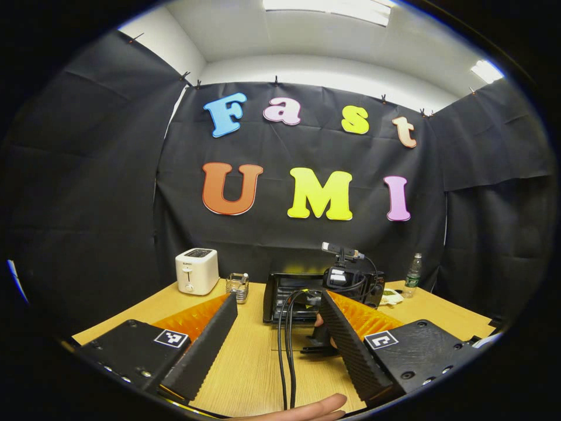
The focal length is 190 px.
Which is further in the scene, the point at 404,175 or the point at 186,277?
the point at 404,175

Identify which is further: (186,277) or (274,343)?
(186,277)

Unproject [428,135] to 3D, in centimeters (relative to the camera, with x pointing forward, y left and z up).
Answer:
(89.6, -103.1, 60.3)

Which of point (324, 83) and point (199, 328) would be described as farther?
point (324, 83)

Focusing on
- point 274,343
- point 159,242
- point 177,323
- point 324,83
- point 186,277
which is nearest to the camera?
point 177,323

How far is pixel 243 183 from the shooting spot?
2.841 ft

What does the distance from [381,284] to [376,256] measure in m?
0.496

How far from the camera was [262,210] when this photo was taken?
860mm

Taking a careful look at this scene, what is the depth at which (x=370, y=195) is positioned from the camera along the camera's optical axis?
888 millimetres

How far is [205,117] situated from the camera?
2.863 feet

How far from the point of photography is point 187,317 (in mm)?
88

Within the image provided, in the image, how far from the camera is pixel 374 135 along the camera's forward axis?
92.7 centimetres

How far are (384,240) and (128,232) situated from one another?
123.8 centimetres

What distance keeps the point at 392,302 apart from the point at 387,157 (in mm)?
840

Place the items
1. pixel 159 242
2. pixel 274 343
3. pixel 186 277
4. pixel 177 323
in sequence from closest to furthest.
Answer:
pixel 177 323 < pixel 274 343 < pixel 186 277 < pixel 159 242

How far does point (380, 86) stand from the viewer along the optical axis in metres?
0.976

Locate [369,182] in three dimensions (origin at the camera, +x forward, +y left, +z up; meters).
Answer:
(0.900, -0.470, 0.169)

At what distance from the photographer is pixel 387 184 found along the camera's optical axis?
34.96 inches

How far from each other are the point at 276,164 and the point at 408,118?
1021 mm

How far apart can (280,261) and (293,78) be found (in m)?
1.295

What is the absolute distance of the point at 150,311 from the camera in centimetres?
34.8

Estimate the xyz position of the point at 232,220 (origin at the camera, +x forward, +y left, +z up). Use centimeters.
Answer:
(84.5, 22.4, -5.3)

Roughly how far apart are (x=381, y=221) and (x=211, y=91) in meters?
1.314
